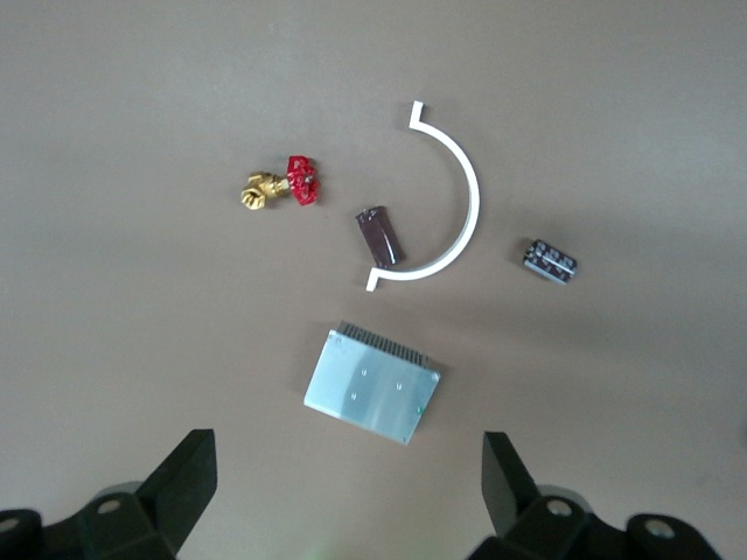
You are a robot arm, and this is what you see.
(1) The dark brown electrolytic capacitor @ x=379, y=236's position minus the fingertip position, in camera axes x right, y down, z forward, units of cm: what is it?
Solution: 1.3, -11.4, 31.4
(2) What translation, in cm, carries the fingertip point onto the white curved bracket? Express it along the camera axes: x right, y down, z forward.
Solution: 6.5, -7.9, 31.7
